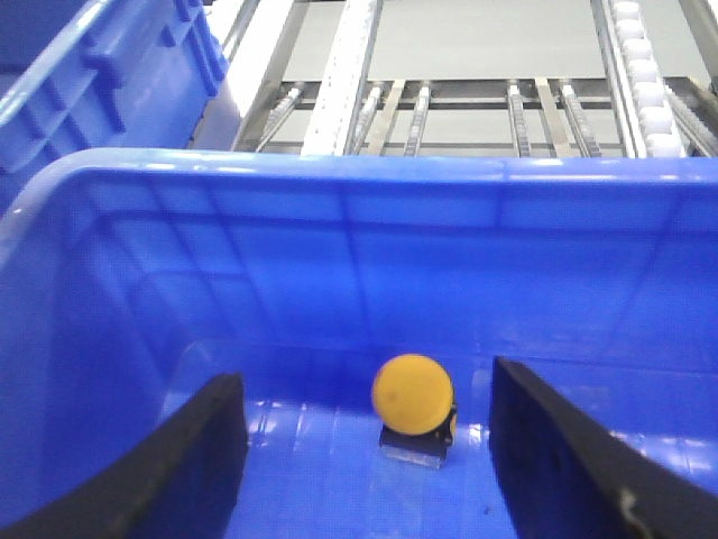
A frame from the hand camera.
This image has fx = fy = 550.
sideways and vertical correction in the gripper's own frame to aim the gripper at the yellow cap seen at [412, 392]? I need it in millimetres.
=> Shift 23 millimetres right and 82 millimetres down.
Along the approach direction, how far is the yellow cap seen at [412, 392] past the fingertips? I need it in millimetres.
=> 126 millimetres ahead.
